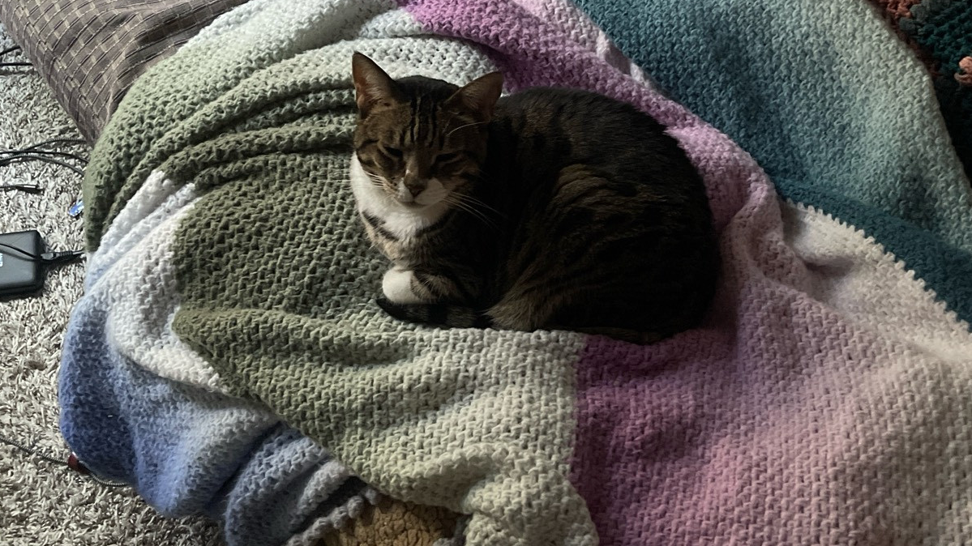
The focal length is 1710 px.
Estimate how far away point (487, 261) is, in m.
1.793
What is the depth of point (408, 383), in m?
1.623
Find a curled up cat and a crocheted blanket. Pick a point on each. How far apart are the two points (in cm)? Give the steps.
Curled up cat: pixel (528, 209), depth ≈ 178.2 cm
Crocheted blanket: pixel (596, 462), depth ≈ 160.4 cm
Difference in the image plane ≈ 24.3 cm
Depth difference = 178.2 - 160.4 = 17.8 cm
Distance = sqrt(difference in the image plane^2 + depth difference^2) = sqrt(24.3^2 + 17.8^2) = 30.1 cm
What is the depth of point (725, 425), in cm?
163.8
